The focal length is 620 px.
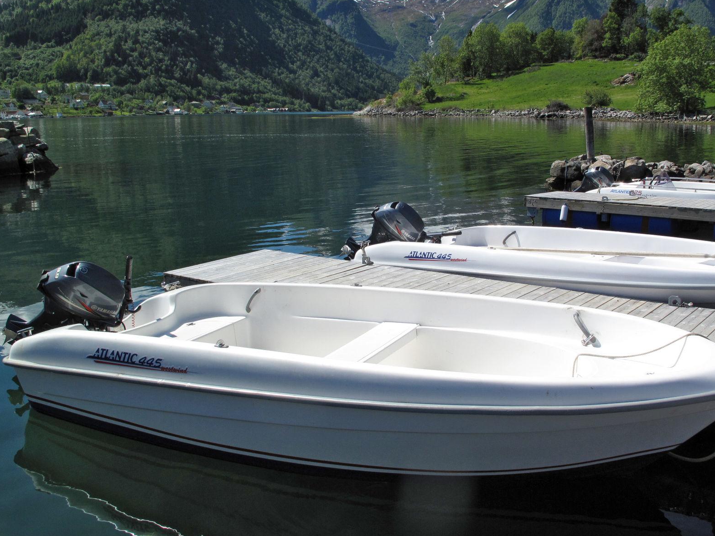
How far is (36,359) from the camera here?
658cm

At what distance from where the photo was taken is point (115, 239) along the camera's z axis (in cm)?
1800

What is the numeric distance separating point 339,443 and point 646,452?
8.24ft

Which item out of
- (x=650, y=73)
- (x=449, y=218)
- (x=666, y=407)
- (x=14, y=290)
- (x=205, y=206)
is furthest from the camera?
(x=650, y=73)

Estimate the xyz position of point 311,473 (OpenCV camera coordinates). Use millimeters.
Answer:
(-405, 1843, 5605)

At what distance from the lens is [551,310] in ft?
20.8

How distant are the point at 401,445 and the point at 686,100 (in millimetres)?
72577

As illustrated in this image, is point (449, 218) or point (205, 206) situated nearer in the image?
point (449, 218)

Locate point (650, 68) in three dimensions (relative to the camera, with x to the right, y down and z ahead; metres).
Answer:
(32.38, -22.05, 65.79)

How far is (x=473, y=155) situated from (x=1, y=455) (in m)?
35.3

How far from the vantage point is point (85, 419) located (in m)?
6.61

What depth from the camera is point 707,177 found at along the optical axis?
21490mm

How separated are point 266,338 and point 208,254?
9349 millimetres

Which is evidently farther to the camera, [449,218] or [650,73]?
[650,73]

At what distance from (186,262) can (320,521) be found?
418 inches

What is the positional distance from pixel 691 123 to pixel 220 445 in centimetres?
6591

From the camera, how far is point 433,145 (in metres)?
47.7

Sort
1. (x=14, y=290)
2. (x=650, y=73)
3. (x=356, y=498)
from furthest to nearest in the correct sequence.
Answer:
(x=650, y=73) > (x=14, y=290) > (x=356, y=498)

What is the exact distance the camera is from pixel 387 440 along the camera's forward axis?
510cm

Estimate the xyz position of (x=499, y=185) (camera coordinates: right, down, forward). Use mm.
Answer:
(6219, -3612, 26435)

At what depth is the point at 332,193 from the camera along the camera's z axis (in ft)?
85.6

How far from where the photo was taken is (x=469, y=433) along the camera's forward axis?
15.9 feet

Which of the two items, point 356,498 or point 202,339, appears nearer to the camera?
point 356,498
